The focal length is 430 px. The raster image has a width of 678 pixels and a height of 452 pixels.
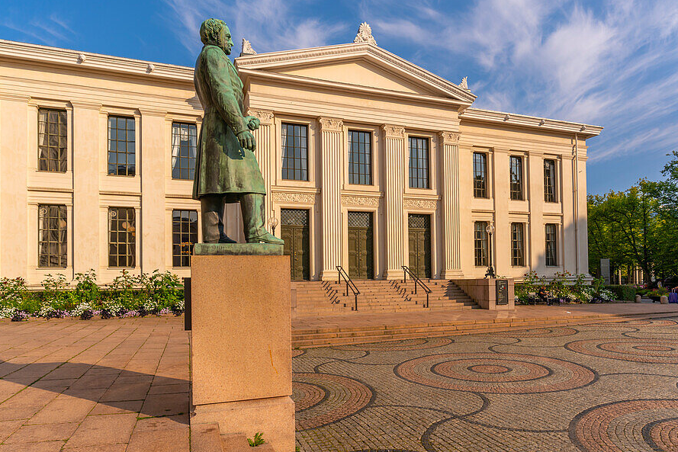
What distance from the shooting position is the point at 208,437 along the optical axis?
371 cm

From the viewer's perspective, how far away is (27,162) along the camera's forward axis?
60.7 ft

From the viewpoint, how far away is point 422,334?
43.1 ft

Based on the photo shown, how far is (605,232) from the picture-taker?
1734 inches

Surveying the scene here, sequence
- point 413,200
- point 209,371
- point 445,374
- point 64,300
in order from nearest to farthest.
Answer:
point 209,371
point 445,374
point 64,300
point 413,200

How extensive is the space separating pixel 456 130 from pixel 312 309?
13.0 meters

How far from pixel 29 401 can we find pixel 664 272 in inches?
1931

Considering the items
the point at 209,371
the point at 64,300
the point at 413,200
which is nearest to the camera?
the point at 209,371

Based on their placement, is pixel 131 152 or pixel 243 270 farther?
pixel 131 152

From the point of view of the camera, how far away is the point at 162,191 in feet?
65.8

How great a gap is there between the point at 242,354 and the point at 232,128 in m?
2.25

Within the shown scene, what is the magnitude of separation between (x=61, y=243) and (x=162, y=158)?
5.55 metres

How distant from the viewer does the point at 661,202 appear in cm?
3766

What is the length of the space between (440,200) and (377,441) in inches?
772

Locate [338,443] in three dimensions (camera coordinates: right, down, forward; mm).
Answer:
(-5, 2400, 4729)

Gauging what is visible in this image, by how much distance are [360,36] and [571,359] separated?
62.8ft

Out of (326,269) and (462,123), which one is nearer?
(326,269)

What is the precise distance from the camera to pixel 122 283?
61.9 feet

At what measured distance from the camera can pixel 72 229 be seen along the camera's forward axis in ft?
62.3

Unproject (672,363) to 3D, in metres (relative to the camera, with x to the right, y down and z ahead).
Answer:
(6.76, 2.78, 8.48)

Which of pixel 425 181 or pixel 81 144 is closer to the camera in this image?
pixel 81 144

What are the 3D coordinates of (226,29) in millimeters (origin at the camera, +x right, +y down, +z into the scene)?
(-1235, -2161, 4824)

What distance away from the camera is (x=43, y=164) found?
62.2 ft
